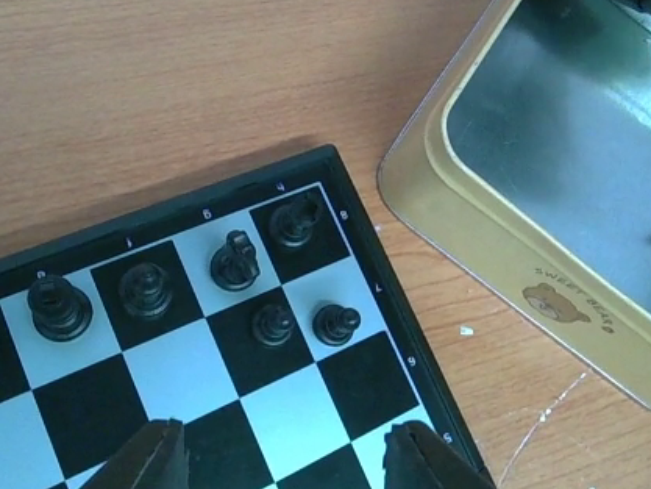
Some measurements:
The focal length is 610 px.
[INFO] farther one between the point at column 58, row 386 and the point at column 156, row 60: the point at column 156, row 60
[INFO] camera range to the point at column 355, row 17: 294mm
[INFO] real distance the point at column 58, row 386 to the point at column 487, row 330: 178mm
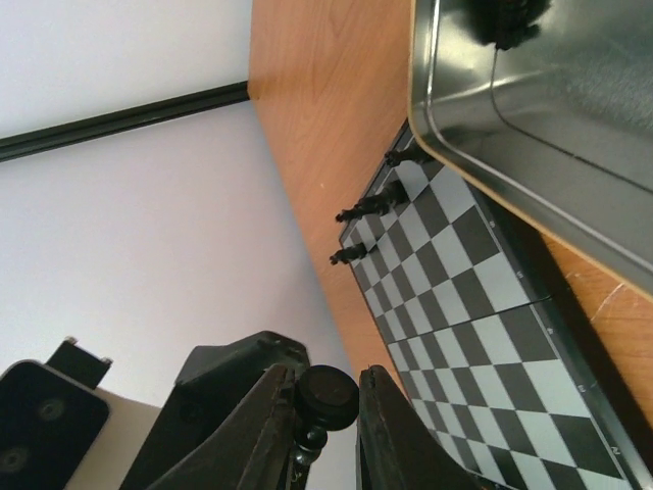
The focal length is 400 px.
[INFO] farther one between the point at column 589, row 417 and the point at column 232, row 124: the point at column 232, row 124
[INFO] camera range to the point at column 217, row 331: 746mm
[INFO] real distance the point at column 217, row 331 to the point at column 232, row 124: 421mm
